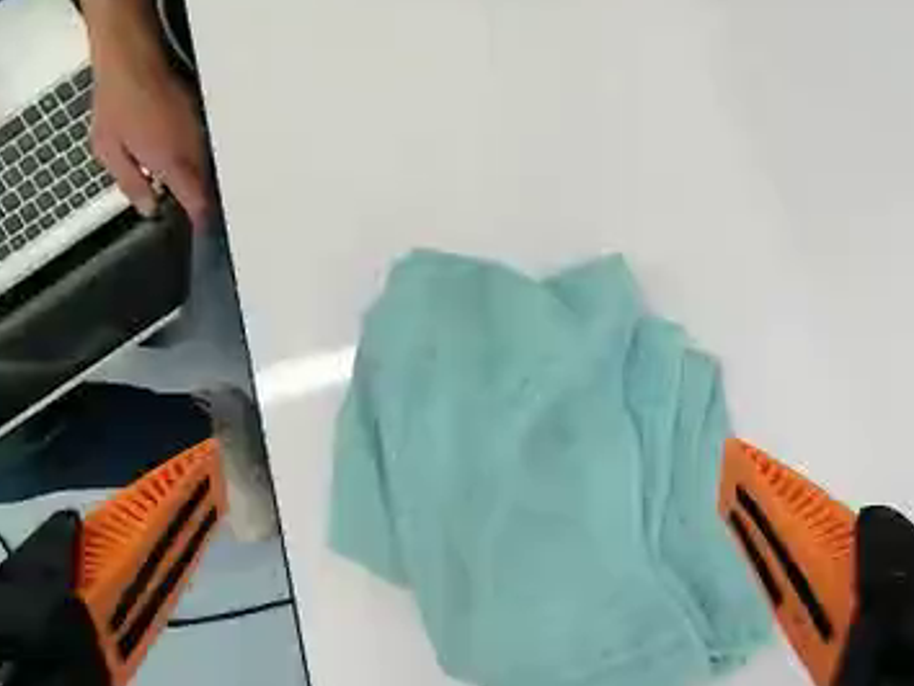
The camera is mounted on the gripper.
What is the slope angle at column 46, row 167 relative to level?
15°.
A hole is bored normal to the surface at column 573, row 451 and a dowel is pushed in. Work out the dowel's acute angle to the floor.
62°.
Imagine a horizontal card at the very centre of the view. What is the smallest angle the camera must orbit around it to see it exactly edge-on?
76°.
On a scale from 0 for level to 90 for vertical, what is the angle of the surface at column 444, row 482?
3°.
